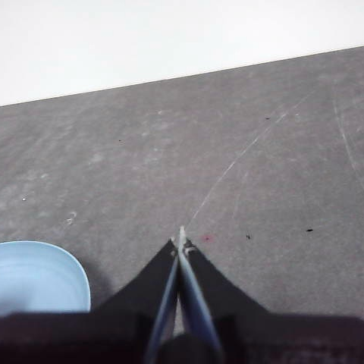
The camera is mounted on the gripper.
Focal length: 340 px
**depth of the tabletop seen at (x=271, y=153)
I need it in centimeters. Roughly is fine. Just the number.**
41

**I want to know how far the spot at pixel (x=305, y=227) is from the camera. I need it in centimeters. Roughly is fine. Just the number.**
30

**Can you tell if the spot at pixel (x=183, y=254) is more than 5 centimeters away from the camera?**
Yes.

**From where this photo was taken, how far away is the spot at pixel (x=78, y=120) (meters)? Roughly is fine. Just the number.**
0.63

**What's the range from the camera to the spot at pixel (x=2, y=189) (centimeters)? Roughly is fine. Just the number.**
45

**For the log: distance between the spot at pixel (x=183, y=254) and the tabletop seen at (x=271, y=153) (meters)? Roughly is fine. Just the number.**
0.33

